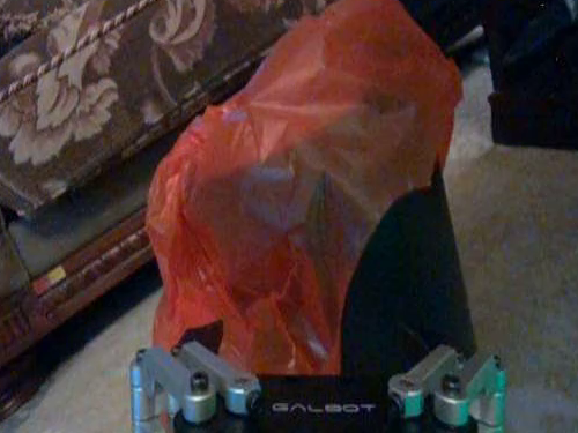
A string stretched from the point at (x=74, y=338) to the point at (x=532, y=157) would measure 1.002 meters.
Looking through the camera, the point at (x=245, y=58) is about 0.757 meters away.
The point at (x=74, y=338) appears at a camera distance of 0.893 meters.
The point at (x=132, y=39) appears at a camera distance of 0.684 meters.
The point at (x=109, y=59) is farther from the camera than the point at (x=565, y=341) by 0.300 meters.
